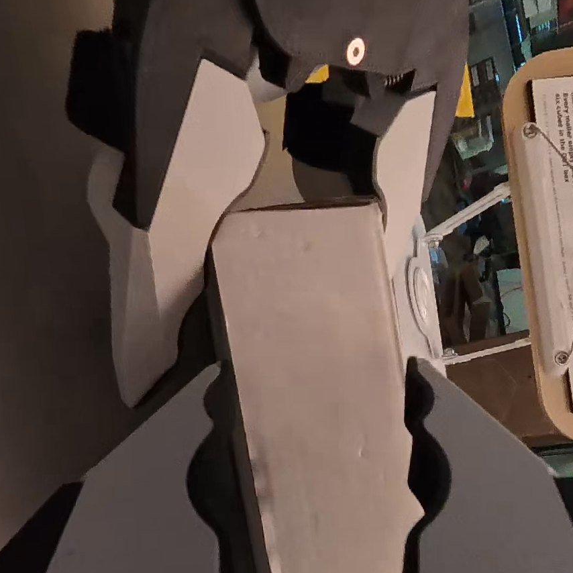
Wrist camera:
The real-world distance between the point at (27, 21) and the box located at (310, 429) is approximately 7 in.
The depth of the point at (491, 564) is 3 in.
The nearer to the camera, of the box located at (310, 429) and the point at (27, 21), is the box located at (310, 429).
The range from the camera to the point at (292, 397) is 6 in.
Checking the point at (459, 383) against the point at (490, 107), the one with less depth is the point at (459, 383).
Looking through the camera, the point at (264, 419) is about 6 in away.
